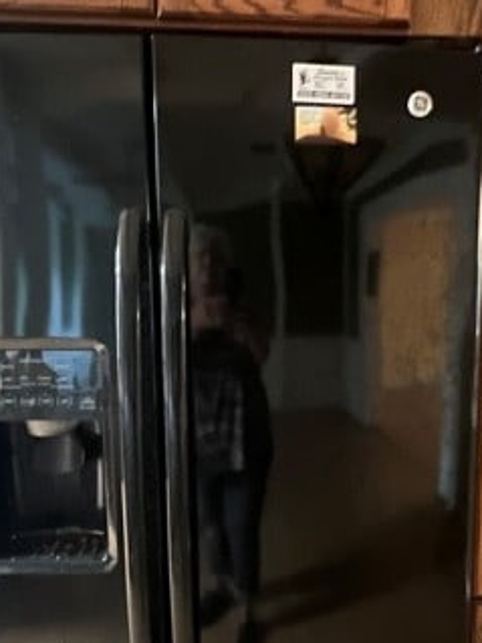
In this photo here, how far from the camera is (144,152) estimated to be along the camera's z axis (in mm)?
1207

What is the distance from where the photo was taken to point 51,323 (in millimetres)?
1232

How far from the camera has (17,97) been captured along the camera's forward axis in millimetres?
1198

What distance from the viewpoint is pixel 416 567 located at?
134 cm

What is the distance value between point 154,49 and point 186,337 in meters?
0.43

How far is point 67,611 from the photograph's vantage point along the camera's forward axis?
130 centimetres

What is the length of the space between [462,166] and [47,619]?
100 centimetres

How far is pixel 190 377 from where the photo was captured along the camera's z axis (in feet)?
4.05

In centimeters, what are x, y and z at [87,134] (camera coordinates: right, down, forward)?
(-22, -27, 120)

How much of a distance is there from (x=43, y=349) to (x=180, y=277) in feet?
0.80

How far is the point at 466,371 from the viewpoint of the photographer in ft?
4.31

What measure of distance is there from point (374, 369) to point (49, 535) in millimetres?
606

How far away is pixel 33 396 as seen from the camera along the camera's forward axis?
1.26 meters

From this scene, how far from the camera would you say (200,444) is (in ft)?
4.11

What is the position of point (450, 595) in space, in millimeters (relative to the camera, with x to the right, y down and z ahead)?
(373, 488, 1356)

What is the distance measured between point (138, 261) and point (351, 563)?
0.62 m

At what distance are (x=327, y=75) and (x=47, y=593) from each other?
0.94 m

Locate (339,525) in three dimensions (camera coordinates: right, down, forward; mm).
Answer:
(168, 345, 1309)
